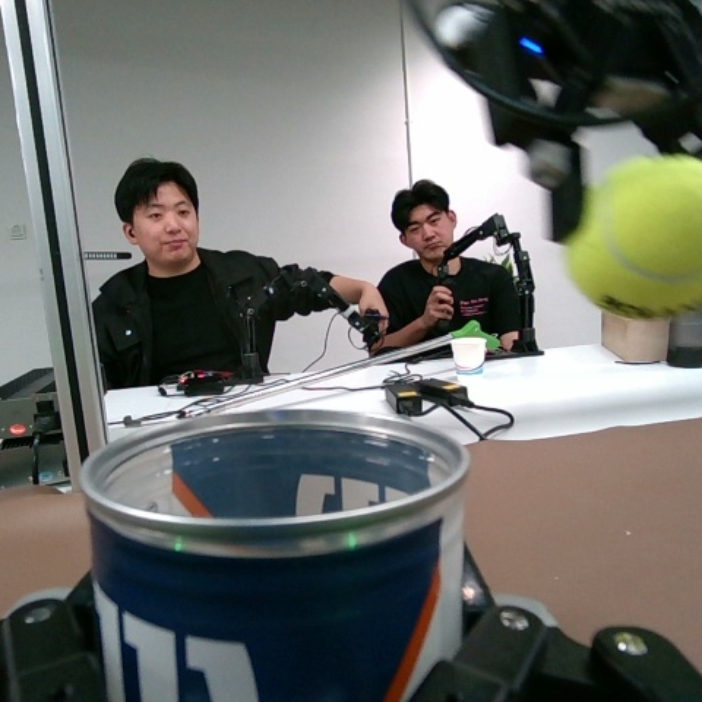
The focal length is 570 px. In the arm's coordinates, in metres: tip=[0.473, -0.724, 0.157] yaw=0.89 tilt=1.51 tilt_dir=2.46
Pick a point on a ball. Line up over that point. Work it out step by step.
Ball: at (663, 234)
Spot straight below the gripper: (293, 571)
Offset right in the image ≈ 0.214 m
Offset up in the image ≈ 0.187 m
Image right, in the arm's axes = (cos(yaw), sin(yaw)) = (cos(0.89), sin(0.89)) = (0.629, 0.777)
Image up, in the arm's axes = (-sin(yaw), cos(yaw)) = (-0.777, 0.629)
Move = offset right × image right + offset up × image up = 0.214 × (0.629, 0.777) + 0.187 × (-0.777, 0.629) = (-0.011, 0.284) m
Goal = tip + move = (0.473, -0.724) + (-0.011, 0.284) = (0.462, -0.440) m
Distance to move = √((-0.011)² + 0.284²) = 0.284 m
Lined up before moving (within 0.02 m)? 0.284 ≥ 0.02, so no
